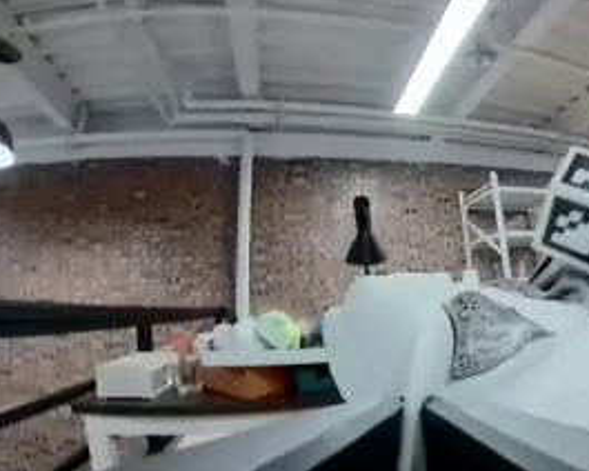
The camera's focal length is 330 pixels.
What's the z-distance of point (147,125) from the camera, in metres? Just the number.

3.37

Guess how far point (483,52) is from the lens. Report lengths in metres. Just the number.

1.74

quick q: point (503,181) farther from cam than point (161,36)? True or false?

True.

